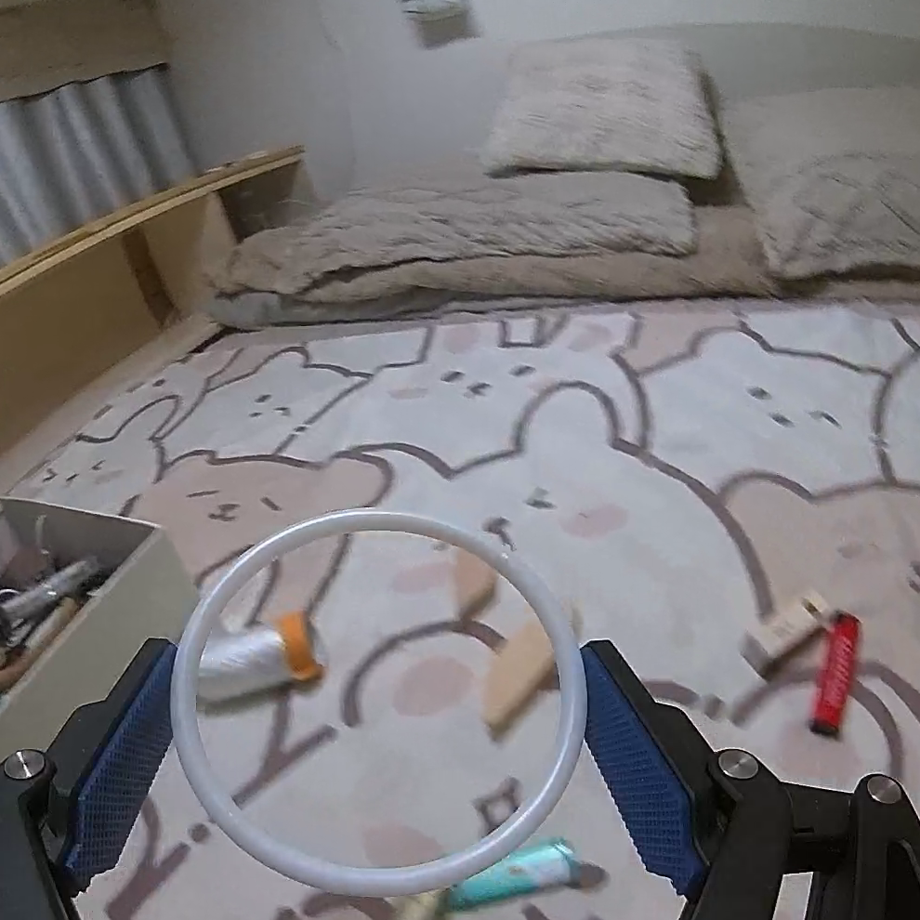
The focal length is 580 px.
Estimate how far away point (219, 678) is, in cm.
34.2
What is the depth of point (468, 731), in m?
0.288
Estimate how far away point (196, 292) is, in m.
1.169
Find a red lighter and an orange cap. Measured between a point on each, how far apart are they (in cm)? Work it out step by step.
Red lighter: pixel (837, 675), depth ~ 21.7 cm
Orange cap: pixel (306, 666), depth ~ 34.2 cm
Gap in the image plane ~ 28.4 cm
Depth gap = 34.2 - 21.7 = 12.5 cm
Total distance = sqrt(gap in the image plane**2 + depth gap**2) = sqrt(28.4**2 + 12.5**2) = 31.0 cm
